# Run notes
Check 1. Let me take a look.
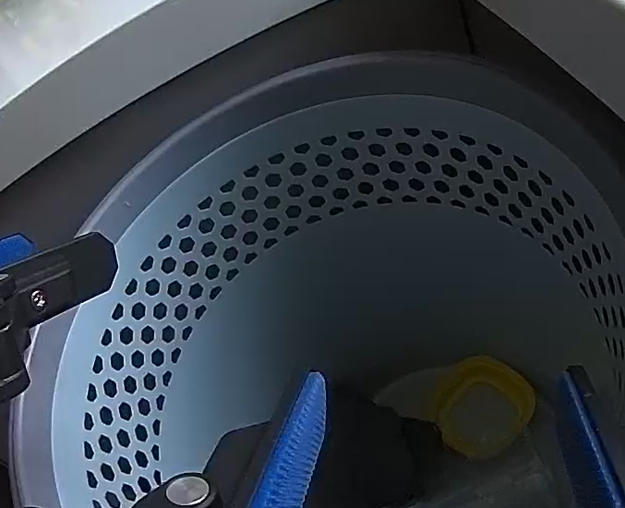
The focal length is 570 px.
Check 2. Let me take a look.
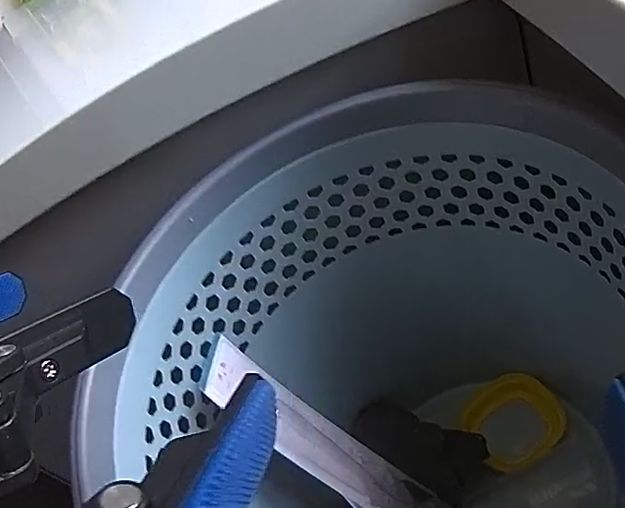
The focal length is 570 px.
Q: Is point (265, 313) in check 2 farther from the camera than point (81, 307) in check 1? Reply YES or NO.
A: YES
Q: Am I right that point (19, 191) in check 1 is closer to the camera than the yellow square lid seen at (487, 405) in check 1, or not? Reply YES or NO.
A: YES
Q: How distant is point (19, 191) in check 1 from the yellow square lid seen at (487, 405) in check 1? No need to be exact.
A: About 328 millimetres
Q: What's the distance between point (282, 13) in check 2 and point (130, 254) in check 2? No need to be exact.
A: About 156 millimetres
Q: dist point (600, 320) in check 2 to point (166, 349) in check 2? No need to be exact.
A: About 224 millimetres
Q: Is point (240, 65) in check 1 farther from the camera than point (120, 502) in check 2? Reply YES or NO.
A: YES
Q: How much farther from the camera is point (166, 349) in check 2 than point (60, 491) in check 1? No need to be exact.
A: 78 millimetres
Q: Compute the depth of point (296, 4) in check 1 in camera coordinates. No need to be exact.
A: About 243 millimetres
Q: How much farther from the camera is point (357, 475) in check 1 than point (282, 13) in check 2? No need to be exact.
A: 116 millimetres
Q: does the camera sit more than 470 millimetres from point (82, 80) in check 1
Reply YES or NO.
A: NO
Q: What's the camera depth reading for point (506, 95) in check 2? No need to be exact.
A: About 228 millimetres
